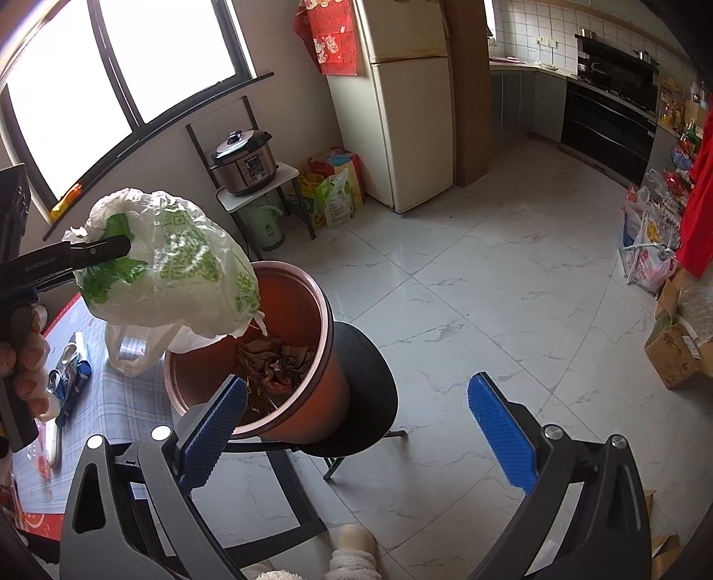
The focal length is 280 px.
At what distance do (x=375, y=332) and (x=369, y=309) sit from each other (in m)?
0.113

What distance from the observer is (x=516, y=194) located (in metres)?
1.449

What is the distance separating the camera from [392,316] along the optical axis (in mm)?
1109

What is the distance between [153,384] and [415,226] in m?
1.365

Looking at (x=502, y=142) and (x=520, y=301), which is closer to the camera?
(x=520, y=301)

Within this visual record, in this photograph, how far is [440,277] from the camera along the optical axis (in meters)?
1.179

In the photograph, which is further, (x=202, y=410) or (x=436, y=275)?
(x=436, y=275)

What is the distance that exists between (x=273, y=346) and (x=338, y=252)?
3.251ft

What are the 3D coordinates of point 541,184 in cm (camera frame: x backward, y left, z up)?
(-148.3, -131.1, 78.3)

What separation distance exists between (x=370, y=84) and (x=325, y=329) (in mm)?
1161

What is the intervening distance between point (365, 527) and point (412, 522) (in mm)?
151

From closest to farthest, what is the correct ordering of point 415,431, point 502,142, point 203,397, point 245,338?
point 203,397 → point 245,338 → point 415,431 → point 502,142

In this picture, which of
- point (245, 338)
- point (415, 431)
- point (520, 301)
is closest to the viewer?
point (245, 338)

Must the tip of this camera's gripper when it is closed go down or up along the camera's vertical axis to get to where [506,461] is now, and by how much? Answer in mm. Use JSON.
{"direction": "down", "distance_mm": 18}

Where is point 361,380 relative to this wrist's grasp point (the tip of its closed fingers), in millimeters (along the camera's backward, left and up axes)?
(-378, -10, -124)

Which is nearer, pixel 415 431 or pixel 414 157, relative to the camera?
pixel 415 431

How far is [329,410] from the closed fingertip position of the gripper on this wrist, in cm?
29.0

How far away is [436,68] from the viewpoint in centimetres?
94.7

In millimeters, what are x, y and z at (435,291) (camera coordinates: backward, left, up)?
(-1142, -344, 21)

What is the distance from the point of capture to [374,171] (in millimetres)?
1389

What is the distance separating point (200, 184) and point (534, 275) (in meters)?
1.781

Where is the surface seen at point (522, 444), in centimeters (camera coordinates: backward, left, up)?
(-6.2, -5.0, -4.4)

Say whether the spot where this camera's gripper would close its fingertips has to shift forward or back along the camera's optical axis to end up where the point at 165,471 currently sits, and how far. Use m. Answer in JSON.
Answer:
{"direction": "back", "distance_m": 0.081}

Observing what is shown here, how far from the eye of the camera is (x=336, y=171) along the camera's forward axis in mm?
1398

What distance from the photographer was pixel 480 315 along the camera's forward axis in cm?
102.8

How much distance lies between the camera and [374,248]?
1.370m

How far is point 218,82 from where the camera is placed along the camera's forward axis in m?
1.049
